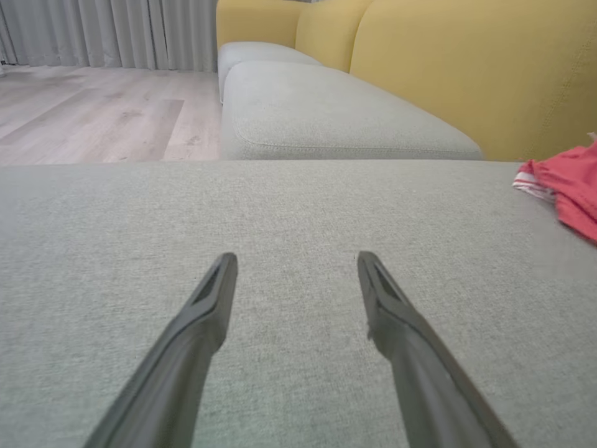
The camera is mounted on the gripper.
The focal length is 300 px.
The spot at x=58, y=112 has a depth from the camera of 165.5 cm.
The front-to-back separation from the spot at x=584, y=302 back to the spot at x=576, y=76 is 37.0 cm.
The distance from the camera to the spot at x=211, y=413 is 12.0 cm.
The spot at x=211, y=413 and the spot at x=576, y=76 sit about 79.6 cm from each other.
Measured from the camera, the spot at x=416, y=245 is 22.3 cm away.
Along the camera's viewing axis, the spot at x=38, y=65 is 283.0 cm out.
